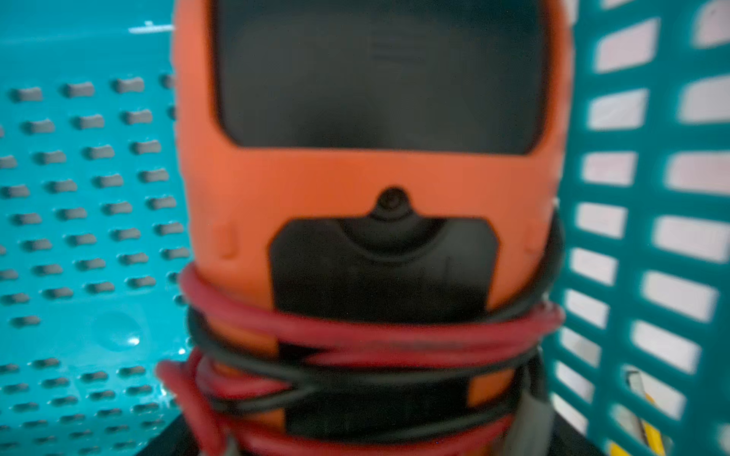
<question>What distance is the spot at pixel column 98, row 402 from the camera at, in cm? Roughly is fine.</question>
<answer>I'd estimate 13 cm.</answer>
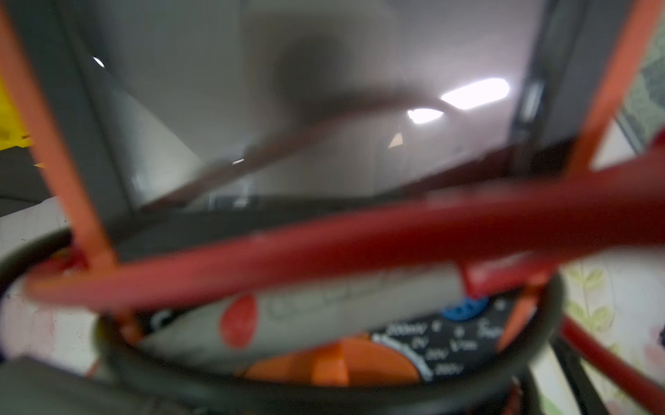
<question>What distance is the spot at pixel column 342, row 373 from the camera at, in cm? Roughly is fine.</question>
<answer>I'd estimate 7 cm.</answer>
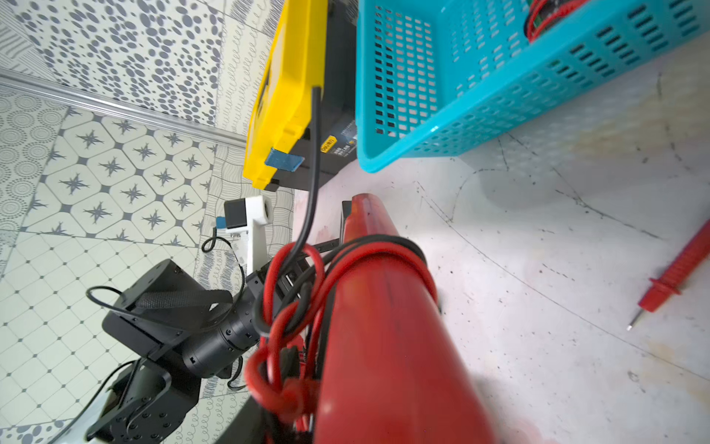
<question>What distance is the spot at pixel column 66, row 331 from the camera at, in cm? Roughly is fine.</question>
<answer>I'd estimate 56 cm.</answer>
